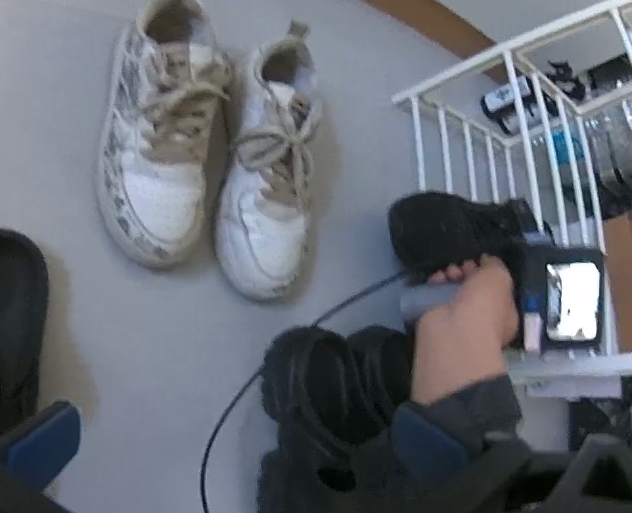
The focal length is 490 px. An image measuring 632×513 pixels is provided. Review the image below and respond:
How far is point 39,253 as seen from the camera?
391mm

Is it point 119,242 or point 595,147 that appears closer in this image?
point 119,242

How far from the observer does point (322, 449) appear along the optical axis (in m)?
0.444

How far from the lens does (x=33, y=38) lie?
0.445 metres

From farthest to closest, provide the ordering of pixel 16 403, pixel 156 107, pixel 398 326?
pixel 398 326, pixel 156 107, pixel 16 403

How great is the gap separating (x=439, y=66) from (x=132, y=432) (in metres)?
0.789

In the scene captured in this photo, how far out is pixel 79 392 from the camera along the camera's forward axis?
1.342ft

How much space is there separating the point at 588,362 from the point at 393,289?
286 millimetres

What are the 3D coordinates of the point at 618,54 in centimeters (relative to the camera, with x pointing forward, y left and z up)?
(78.0, -61.1, 40.4)

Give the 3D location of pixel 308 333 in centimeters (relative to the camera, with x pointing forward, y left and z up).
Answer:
(50.8, 0.7, -8.0)

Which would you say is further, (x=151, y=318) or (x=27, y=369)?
(x=151, y=318)

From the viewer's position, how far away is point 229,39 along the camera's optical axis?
0.594 meters

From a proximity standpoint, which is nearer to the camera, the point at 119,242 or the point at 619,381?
the point at 119,242

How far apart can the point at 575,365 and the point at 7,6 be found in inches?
28.97

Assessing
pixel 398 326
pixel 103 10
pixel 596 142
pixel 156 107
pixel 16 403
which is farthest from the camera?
pixel 596 142

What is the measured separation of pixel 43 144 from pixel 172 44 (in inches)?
6.49

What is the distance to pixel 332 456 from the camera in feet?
1.451

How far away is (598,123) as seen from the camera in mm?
844

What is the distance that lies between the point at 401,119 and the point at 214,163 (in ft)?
1.146

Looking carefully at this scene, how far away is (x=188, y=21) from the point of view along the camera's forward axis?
46.8 centimetres

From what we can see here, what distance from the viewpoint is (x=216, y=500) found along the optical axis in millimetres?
461

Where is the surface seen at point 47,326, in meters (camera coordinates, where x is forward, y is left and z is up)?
(0.405, 0.247, -0.062)

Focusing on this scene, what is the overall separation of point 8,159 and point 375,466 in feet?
1.532
